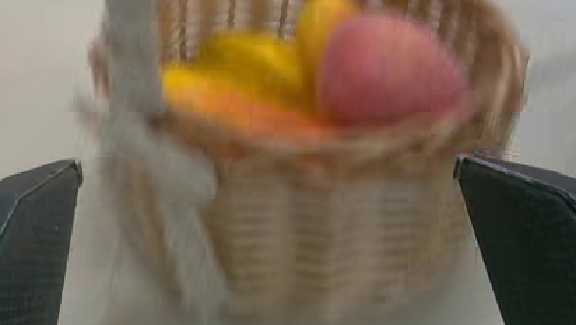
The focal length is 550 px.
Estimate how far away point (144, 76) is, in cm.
18.4
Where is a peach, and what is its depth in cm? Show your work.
Position in the image: (389, 72)
Opposite edges: (317, 81), (453, 54)
Size in the image = √((453 − 317)² + (81 − 54)²) = 139 px
Physical size ≈ 5.7 cm
Depth = focal length × physical size ÷ size in the image = 550 × 5.7 ÷ 139 = 22.6 cm
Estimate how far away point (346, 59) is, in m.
0.227
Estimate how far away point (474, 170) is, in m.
0.096
